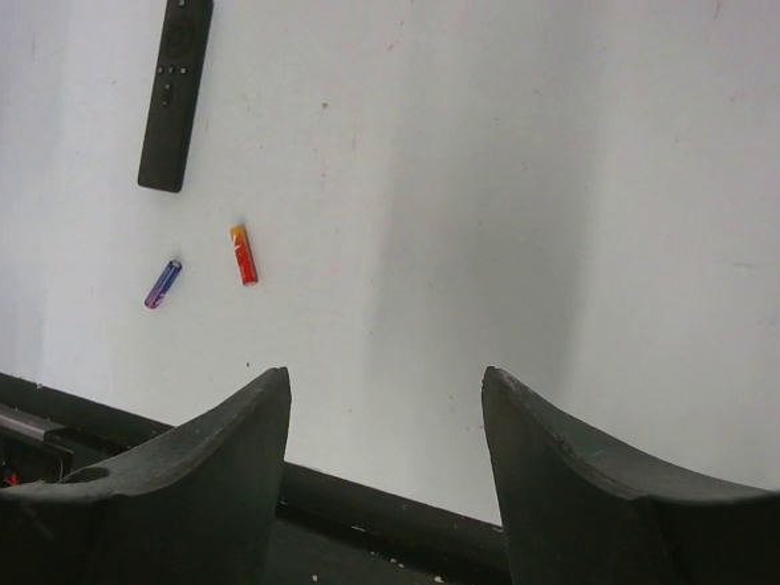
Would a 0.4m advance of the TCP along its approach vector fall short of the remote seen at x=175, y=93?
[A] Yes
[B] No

B

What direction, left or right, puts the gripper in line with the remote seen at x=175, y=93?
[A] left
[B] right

A

